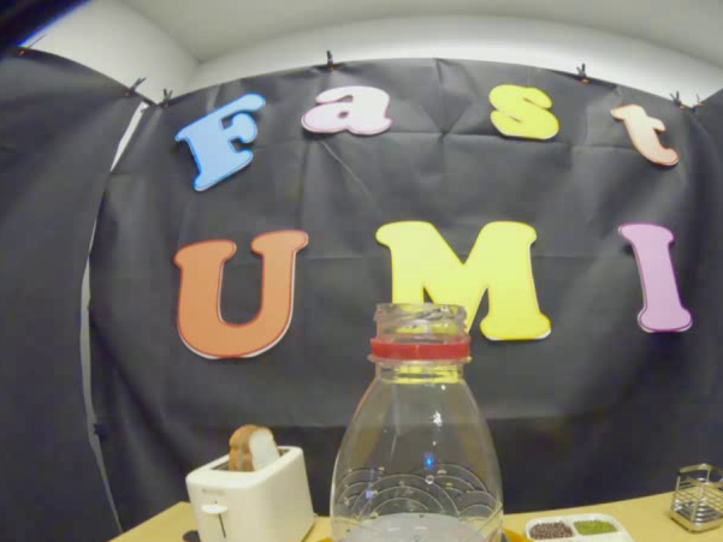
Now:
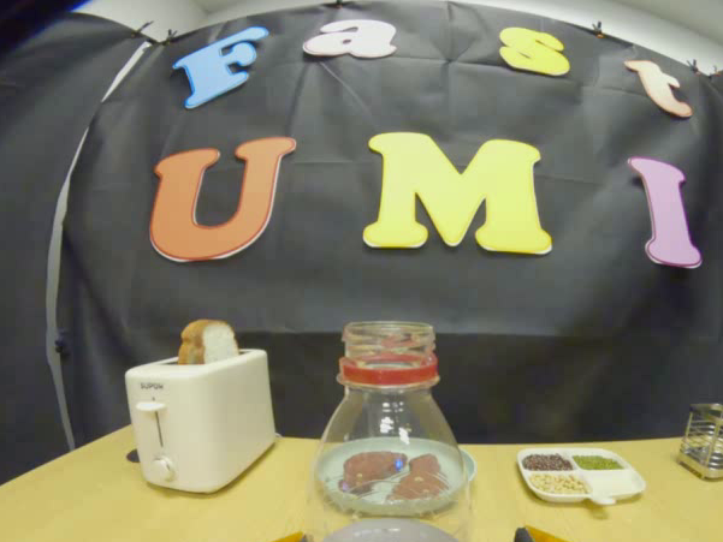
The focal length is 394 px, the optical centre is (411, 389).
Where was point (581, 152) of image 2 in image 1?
[574, 223]
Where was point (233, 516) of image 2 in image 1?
out of view
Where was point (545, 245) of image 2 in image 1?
[544, 329]
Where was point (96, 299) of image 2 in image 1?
[131, 387]
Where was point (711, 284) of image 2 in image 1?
[703, 339]
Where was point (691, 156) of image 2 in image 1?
[679, 208]
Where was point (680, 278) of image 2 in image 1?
[672, 340]
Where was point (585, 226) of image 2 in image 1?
[581, 304]
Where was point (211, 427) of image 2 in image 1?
[266, 521]
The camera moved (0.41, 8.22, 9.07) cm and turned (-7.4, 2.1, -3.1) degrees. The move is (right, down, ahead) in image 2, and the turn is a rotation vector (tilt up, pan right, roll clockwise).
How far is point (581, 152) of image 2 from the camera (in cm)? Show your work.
Same point in image 1: (574, 223)
Lens distortion: too large to triangulate
Depth by eye: about 64.9 cm
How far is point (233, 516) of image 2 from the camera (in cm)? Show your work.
Same point in image 1: out of view, so can't triangulate
Depth by eye: about 35.8 cm
